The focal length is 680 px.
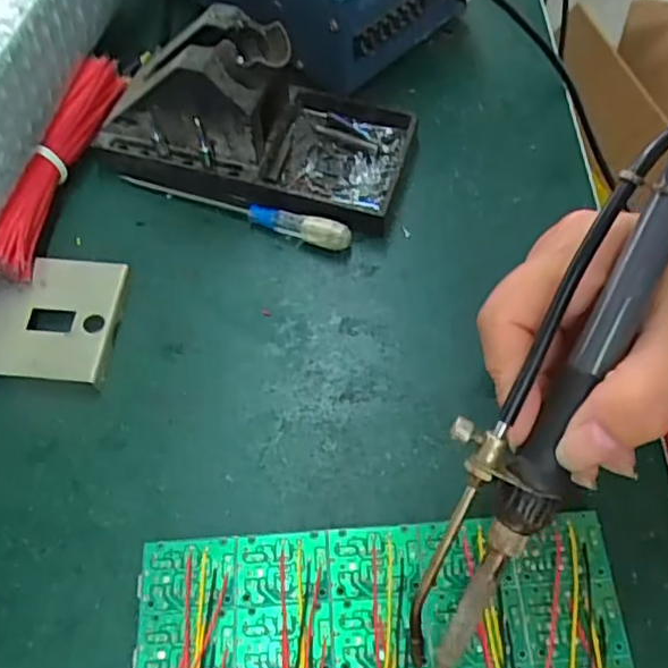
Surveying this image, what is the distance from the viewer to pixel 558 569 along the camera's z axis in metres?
0.252

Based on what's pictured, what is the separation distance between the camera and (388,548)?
0.257 meters

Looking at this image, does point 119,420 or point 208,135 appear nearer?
point 119,420

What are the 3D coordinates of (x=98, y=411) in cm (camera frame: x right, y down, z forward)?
(-10.4, 3.4, 30.1)

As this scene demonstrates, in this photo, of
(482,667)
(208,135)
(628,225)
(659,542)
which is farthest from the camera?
(208,135)

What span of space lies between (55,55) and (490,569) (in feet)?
1.015

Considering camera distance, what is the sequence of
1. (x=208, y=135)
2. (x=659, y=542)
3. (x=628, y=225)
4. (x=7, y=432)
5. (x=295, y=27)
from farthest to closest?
(x=295, y=27) > (x=208, y=135) > (x=7, y=432) > (x=659, y=542) > (x=628, y=225)

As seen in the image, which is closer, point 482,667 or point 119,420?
point 482,667

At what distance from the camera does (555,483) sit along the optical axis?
0.203 m

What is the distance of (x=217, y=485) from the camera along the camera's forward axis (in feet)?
0.936

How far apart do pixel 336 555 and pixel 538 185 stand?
22.8cm

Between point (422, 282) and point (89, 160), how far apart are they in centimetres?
19.0

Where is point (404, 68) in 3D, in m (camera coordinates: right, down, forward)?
(0.042, -0.158, 0.402)

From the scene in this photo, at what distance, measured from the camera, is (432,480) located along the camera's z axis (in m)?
0.285

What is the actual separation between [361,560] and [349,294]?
0.129 metres

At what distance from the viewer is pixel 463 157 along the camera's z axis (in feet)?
1.234

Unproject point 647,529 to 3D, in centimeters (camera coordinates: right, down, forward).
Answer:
(12.7, 7.9, 27.3)

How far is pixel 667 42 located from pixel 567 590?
94.6cm

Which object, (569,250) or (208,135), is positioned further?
(208,135)

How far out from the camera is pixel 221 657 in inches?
9.48

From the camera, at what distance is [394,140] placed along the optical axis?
0.374m

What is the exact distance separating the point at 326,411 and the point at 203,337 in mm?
69

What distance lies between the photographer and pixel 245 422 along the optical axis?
0.979 ft
